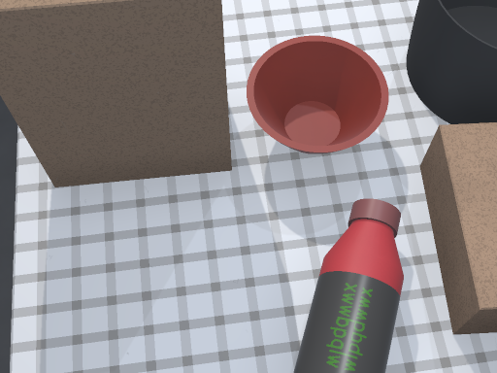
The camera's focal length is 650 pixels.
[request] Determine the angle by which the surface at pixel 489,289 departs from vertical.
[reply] 90°
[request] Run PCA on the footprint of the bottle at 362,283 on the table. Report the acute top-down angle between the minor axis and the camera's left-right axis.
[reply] 17°
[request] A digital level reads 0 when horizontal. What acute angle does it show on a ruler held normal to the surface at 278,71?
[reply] 29°
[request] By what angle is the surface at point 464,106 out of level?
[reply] 87°
